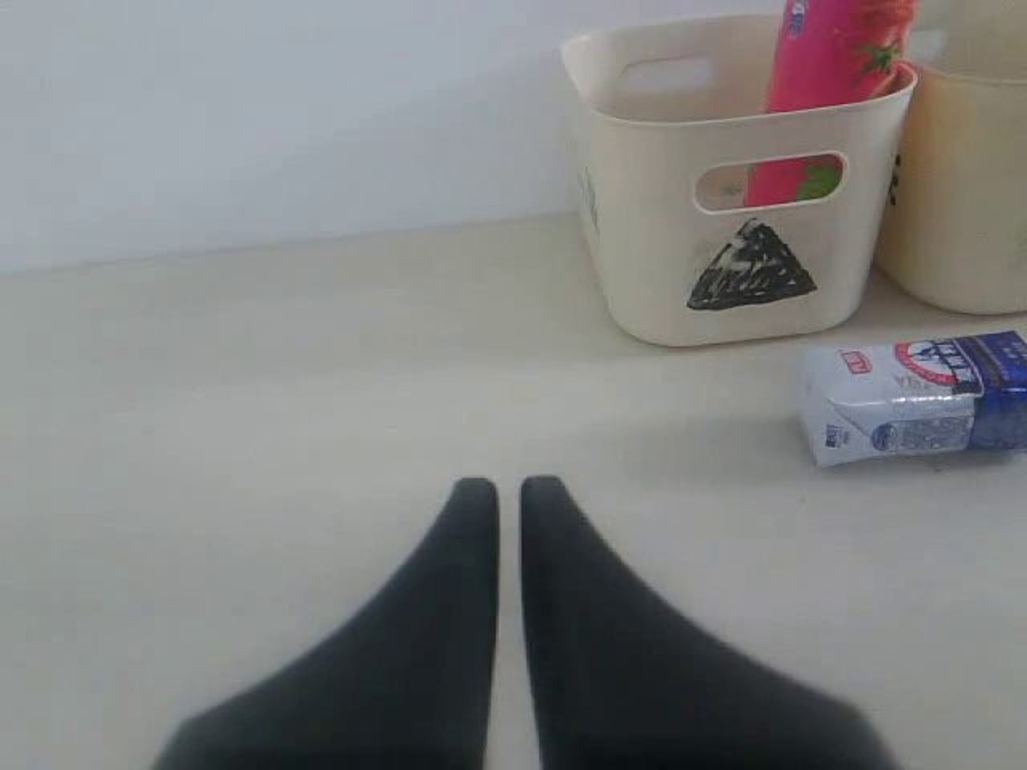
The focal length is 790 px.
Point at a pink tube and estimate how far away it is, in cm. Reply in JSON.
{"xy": [827, 66], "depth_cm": 41.4}
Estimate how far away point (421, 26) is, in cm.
60.5
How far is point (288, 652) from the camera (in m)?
0.33
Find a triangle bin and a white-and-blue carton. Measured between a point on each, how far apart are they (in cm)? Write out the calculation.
Triangle bin: pixel (642, 241), depth ≈ 44.4 cm
White-and-blue carton: pixel (915, 397), depth ≈ 35.2 cm
Gap in the image plane ≈ 13.3 cm
Depth gap = 44.4 - 35.2 = 9.2 cm
Total distance = √(gap in the image plane² + depth gap²) = √(13.3² + 9.2²) = 16.2 cm
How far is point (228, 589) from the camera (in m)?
0.36
